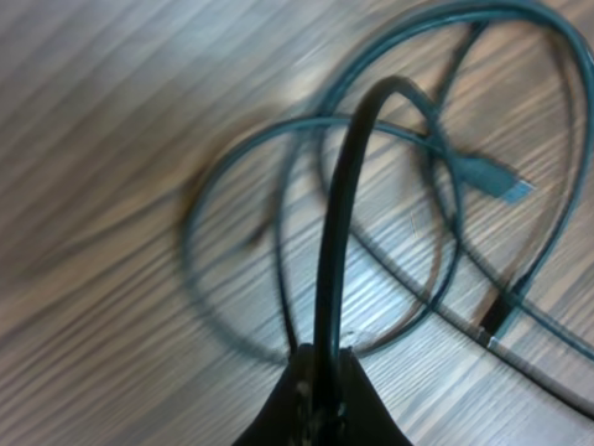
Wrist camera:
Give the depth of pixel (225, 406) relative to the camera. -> 18.0 cm
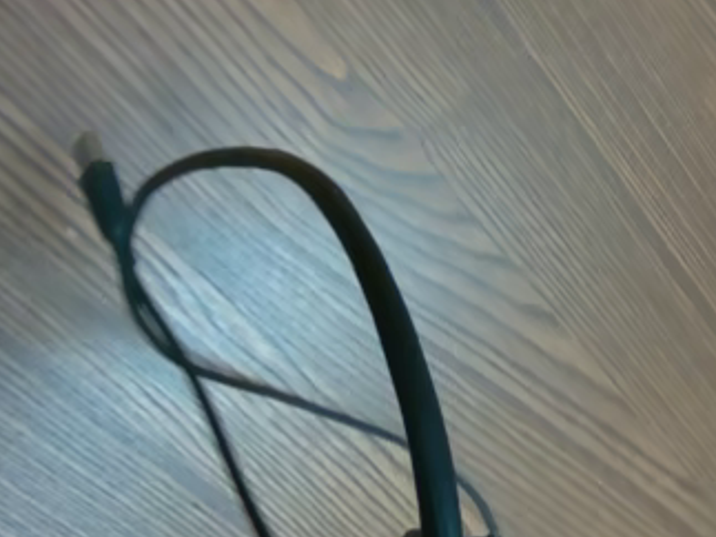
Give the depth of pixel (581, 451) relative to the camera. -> 43.4 cm
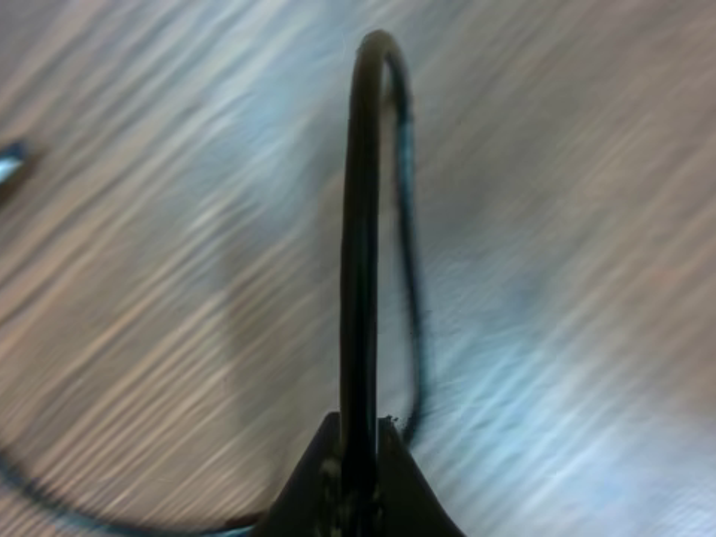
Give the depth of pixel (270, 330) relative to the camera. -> 17.3 cm
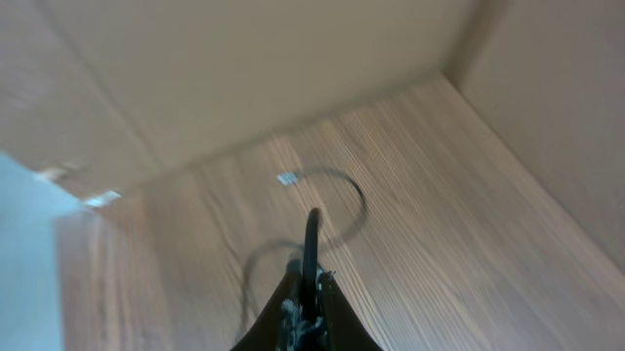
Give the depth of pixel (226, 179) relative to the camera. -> 57.2 cm
